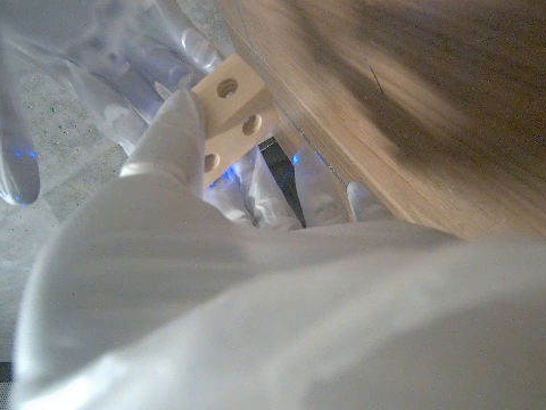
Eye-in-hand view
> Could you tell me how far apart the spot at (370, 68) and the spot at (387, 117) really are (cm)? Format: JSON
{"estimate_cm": 3.5}
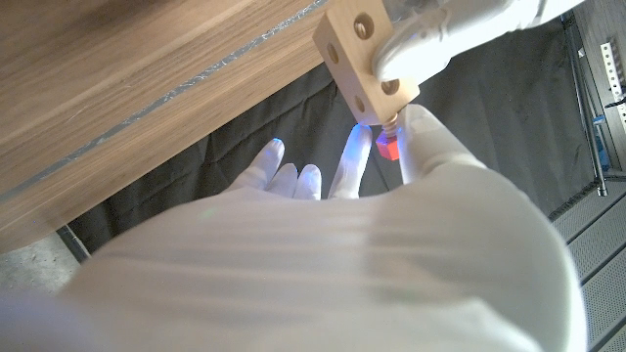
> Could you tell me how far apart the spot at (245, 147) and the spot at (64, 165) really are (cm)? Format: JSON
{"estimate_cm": 31.8}
